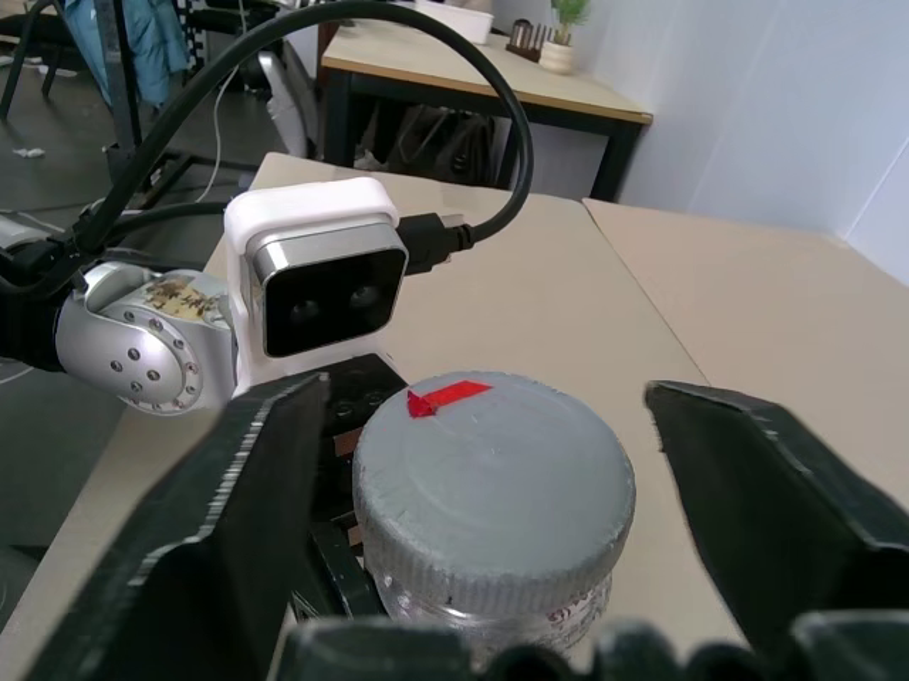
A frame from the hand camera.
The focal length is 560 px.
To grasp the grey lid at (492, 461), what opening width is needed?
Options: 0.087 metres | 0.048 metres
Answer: 0.048 metres
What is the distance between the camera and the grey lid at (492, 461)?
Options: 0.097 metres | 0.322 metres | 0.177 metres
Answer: 0.097 metres
